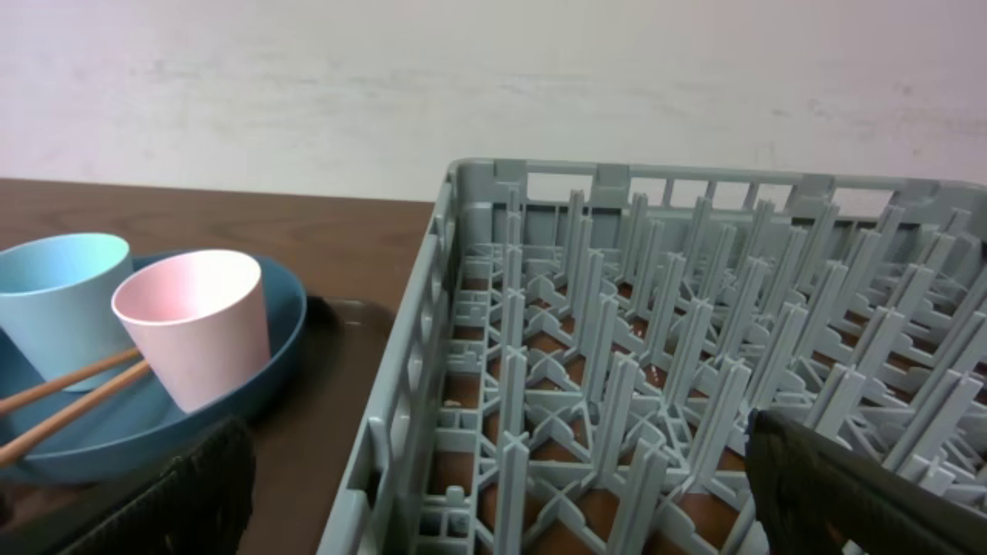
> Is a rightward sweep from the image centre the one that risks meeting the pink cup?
No.
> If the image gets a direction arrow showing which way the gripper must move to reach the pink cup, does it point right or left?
Left.
